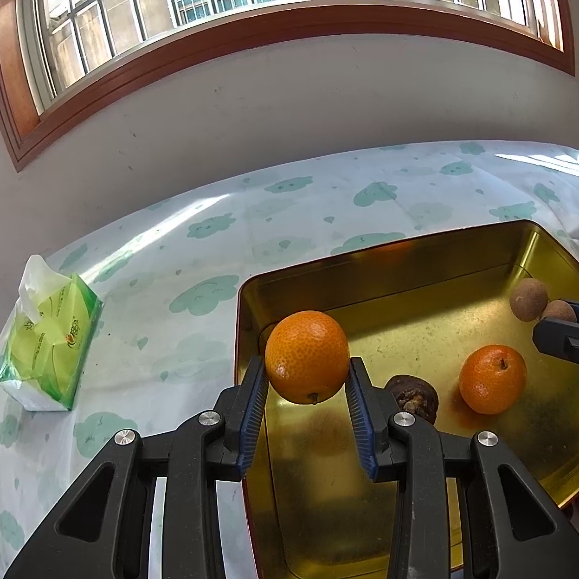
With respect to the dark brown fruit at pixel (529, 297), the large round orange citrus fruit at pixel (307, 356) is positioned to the left in the frame.
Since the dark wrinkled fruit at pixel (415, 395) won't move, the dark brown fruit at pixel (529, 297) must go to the left in the image to meet it.
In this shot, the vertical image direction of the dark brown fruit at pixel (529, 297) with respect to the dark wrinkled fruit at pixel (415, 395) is up.
